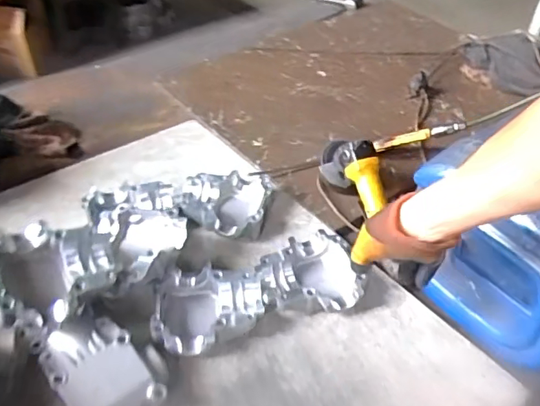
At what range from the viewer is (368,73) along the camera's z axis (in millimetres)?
1252

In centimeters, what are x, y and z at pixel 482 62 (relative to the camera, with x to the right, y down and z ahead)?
(52.3, -34.6, 125.7)

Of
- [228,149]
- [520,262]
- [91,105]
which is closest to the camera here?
[520,262]

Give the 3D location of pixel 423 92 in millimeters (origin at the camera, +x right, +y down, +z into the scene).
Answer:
(347, -250, 1153)

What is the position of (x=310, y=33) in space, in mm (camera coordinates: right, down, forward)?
(110, -455, 1386)

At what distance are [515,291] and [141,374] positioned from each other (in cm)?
46.7

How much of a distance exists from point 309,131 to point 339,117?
0.09m

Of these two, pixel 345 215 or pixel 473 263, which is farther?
pixel 345 215

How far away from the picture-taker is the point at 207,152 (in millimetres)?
1005

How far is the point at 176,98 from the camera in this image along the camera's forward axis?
1.13m

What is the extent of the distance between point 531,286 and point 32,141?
2.857ft

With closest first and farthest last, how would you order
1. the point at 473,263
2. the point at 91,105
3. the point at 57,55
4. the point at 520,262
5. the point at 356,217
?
1. the point at 520,262
2. the point at 473,263
3. the point at 356,217
4. the point at 91,105
5. the point at 57,55

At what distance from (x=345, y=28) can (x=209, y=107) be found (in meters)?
0.55

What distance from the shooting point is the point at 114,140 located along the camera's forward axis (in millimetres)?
1057

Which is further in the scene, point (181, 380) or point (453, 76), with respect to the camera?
point (453, 76)

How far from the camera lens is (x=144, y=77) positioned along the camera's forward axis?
4.018ft

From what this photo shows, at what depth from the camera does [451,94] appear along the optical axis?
1175mm

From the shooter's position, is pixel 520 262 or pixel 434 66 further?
pixel 434 66

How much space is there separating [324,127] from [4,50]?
54.60 inches

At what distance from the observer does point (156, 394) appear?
1.930 ft

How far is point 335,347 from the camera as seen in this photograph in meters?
0.68

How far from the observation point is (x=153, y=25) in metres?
2.30

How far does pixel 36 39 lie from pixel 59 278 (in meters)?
1.56
